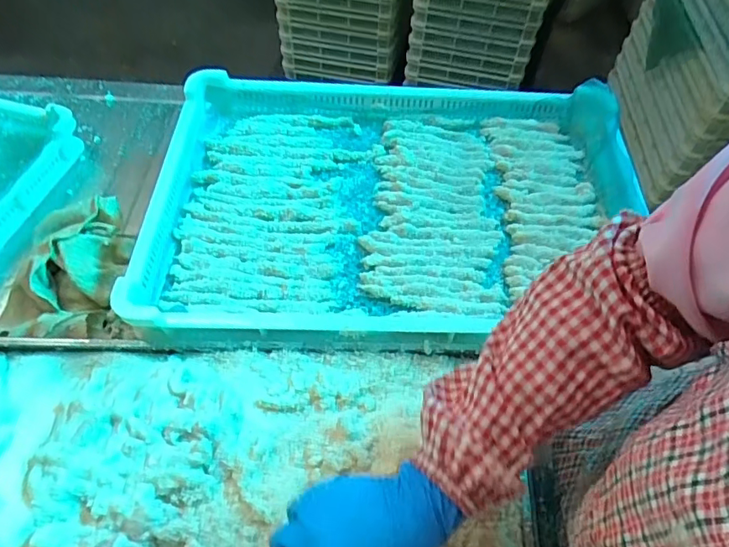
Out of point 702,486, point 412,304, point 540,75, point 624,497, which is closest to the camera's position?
point 702,486

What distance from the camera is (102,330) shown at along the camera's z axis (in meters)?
0.59

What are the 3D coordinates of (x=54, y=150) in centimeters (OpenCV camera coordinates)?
(-47.0, -18.7, 81.9)

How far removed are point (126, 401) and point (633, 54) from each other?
790 mm

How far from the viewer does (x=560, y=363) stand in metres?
0.35

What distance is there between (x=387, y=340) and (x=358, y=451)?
11.6 centimetres

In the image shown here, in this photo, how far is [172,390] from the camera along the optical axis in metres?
0.51

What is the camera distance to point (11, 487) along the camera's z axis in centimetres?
45.9

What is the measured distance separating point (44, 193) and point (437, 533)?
28.76 inches

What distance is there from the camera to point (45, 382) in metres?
0.54

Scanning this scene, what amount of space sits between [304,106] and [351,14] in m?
0.31

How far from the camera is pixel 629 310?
13.05 inches

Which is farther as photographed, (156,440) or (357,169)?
(357,169)

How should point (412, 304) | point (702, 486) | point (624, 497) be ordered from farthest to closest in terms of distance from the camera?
point (412, 304) → point (624, 497) → point (702, 486)

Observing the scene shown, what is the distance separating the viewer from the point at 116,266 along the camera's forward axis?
66.2 cm

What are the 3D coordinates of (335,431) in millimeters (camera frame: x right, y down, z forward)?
(-25, 143, 474)

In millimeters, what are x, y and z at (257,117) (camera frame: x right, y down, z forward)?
(-158, -230, 782)

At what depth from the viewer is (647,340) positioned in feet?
1.09

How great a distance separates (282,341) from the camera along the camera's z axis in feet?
1.75

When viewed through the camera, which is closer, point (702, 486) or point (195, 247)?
point (702, 486)

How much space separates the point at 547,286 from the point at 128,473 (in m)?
0.38

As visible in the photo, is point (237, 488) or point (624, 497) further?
point (237, 488)

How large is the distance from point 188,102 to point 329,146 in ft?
0.71
